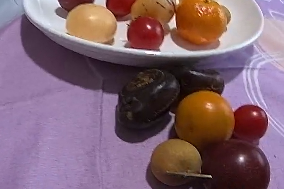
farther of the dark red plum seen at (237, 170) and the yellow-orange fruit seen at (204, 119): yellow-orange fruit
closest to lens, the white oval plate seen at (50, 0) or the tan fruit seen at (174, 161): tan fruit
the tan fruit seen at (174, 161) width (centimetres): 2.9
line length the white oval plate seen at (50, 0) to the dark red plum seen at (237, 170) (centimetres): 25.9
